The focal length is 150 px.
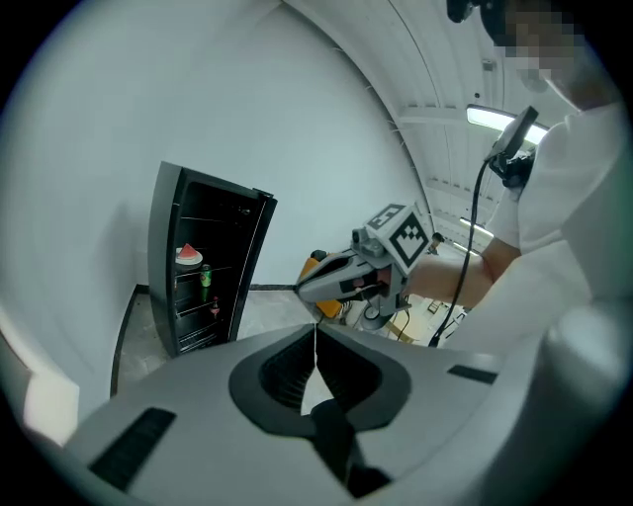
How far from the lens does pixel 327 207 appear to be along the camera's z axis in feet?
5.420

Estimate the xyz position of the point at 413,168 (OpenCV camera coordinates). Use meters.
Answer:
(1.797, -1.567, 2.280)

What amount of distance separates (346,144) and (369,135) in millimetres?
410

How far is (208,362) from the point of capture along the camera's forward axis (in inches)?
1.98

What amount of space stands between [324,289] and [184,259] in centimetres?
66.1

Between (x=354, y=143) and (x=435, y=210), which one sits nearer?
(x=354, y=143)

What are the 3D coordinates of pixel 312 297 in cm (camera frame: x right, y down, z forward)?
(-0.7, 6.1, 19.6)

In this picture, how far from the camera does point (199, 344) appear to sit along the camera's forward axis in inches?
27.58

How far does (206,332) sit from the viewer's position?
0.764 m

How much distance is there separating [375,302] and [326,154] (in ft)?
5.073

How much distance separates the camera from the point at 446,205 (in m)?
2.949

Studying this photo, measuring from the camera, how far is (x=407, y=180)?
2.334 metres

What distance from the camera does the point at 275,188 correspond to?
123.4cm

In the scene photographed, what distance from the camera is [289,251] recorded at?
64.34 inches

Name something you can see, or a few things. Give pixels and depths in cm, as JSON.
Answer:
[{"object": "plate", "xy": [189, 262], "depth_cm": 52.2}]

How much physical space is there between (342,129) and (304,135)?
1.553ft

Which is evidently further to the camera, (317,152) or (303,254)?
(303,254)

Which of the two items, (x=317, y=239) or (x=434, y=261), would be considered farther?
(x=317, y=239)
